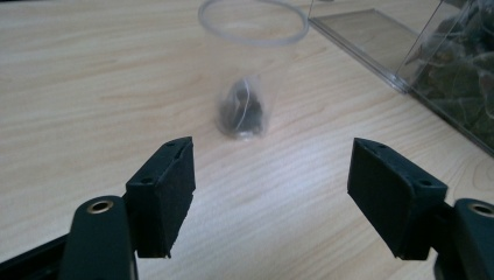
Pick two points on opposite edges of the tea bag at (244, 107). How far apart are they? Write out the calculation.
Physical size ≈ 3.4 cm
Endpoints: (219, 107), (263, 107)
Size in pixels = 263 − 219 = 44 px
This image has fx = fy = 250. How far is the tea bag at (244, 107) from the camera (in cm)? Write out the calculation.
Depth = focal length × physical size ÷ size in pixels = 250 × 3.4 ÷ 44 = 19.3 cm
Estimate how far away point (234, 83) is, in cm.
16.7
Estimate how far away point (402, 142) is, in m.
0.233
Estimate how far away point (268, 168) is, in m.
0.199
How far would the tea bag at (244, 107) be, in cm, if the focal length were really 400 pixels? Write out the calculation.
Depth = focal length × physical size ÷ size in pixels = 400 × 3.4 ÷ 44 = 30.9 cm
